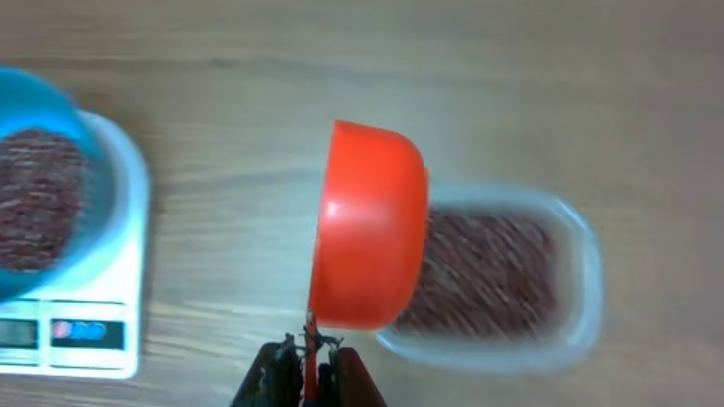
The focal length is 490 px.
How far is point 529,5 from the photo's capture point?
0.433 meters

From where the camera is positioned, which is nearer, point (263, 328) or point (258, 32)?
point (263, 328)

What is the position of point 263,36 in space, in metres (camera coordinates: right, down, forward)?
(-0.089, -0.151, 0.427)

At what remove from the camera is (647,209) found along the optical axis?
413mm

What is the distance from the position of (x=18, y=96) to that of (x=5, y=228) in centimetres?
10.3

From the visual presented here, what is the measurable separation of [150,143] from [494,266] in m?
0.307

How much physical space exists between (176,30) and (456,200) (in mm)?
291

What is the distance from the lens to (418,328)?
0.366 m

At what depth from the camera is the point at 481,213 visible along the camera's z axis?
1.243 feet

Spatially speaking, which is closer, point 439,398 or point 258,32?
point 439,398

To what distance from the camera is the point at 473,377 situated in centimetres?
39.6

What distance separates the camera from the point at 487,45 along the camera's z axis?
42.8cm

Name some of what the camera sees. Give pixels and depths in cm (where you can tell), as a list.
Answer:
- orange scoop (375, 227): 12.1 cm
- clear tub (576, 324)

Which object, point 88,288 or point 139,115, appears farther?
point 139,115

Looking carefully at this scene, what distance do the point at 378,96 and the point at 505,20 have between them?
0.131 meters

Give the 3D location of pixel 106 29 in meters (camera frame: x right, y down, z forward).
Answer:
(-0.237, -0.162, 0.427)

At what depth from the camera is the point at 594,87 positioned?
425 millimetres

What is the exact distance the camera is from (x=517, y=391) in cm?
39.5
